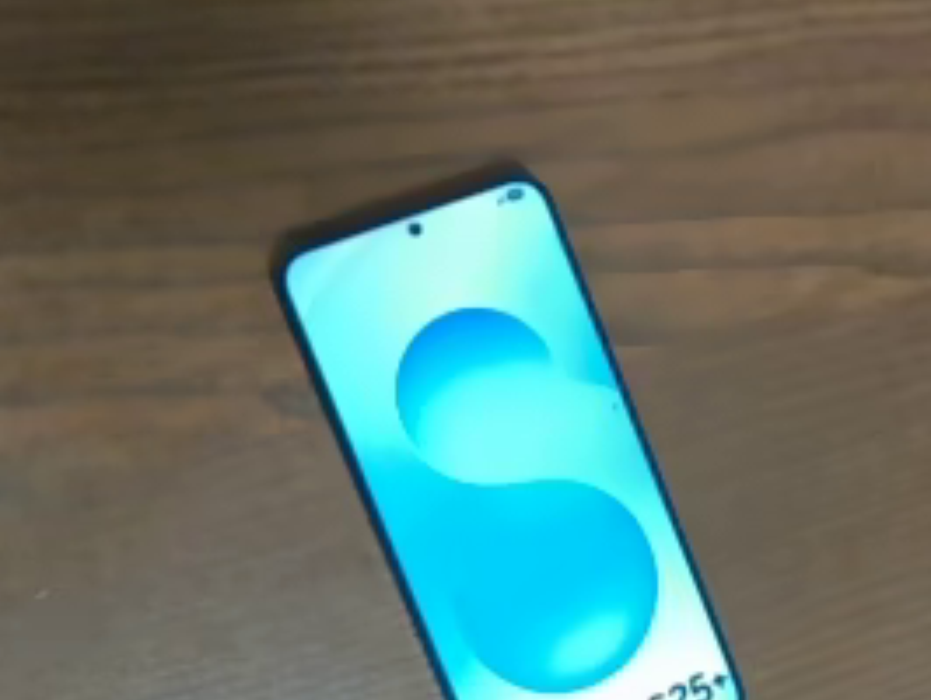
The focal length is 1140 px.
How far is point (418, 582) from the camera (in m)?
0.284
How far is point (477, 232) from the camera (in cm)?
29.1
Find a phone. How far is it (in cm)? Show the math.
Location: (435, 288)
Endpoints: (382, 543), (642, 439)
Apparent span = sqrt((642 - 382)^2 + (543 - 439)^2) = 280 px
Actual span ≈ 7.4 cm
Depth = focal length * actual span / apparent span = 1140 * 7.4 / 280 = 30.1 cm
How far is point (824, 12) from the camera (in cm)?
33.8
